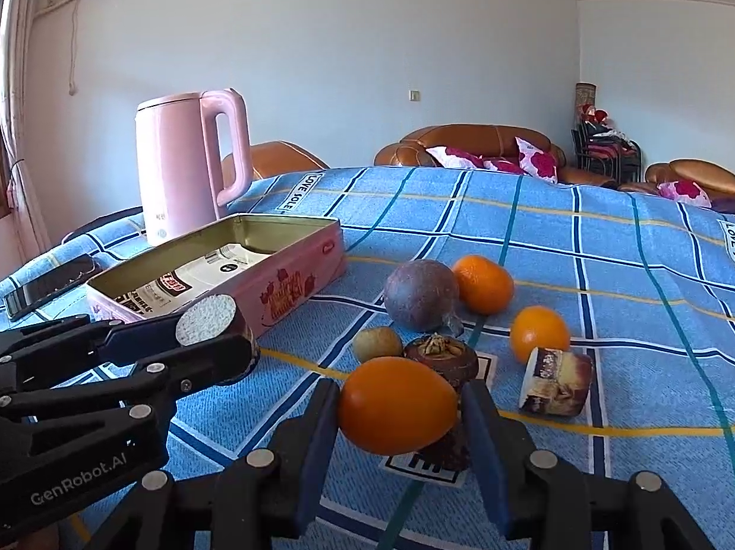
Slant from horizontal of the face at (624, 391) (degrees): 0°
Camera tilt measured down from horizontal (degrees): 25°
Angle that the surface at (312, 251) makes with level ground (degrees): 85°
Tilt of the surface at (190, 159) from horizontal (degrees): 88°
